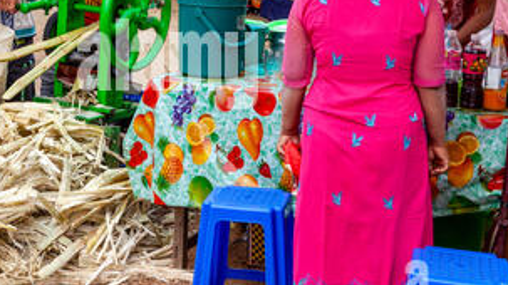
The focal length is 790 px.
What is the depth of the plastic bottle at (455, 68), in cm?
361.9
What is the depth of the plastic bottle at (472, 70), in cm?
353.3
